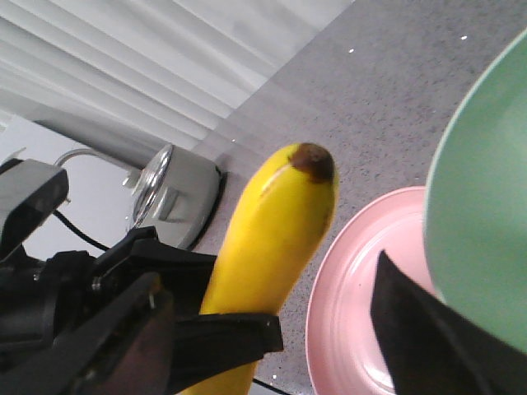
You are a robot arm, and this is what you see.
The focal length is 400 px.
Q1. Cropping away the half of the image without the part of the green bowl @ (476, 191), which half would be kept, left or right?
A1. right

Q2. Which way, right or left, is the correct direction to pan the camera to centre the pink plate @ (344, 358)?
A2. right

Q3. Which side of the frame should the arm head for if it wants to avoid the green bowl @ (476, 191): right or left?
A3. left

